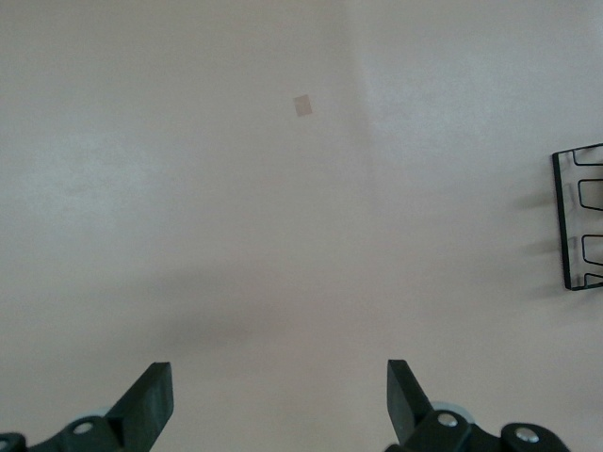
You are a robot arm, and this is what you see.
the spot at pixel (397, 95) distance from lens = 0.561 meters
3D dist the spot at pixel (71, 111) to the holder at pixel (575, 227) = 0.821 meters
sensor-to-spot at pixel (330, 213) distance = 0.583 meters
